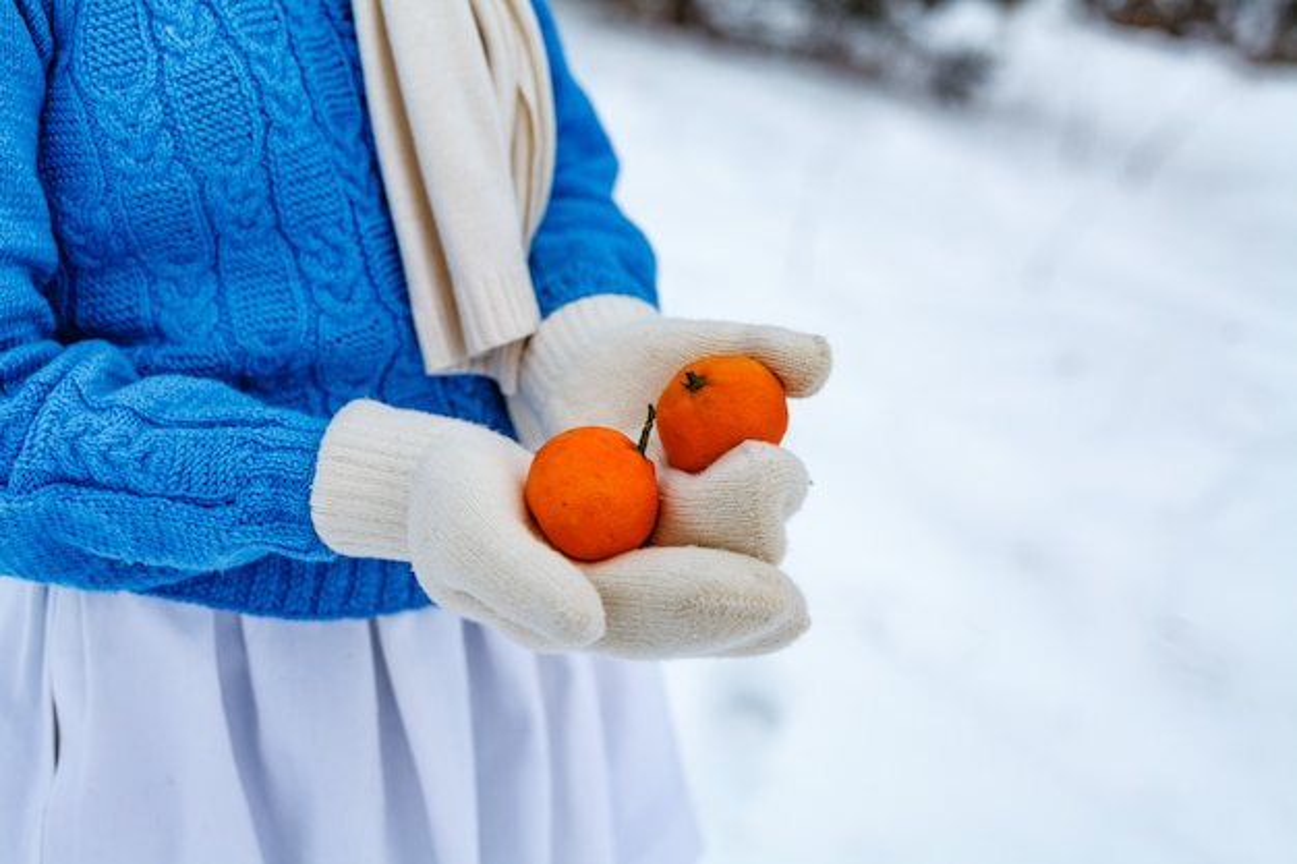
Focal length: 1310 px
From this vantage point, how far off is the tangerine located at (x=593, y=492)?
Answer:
about 56.0 cm
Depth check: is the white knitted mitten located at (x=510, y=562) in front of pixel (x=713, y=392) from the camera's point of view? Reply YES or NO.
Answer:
YES
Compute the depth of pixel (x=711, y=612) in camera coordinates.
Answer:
about 54.6 cm
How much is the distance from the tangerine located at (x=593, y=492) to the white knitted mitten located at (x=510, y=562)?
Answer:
about 4.9 cm
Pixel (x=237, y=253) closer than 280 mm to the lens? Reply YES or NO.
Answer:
NO
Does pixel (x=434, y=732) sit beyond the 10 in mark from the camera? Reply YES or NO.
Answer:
YES
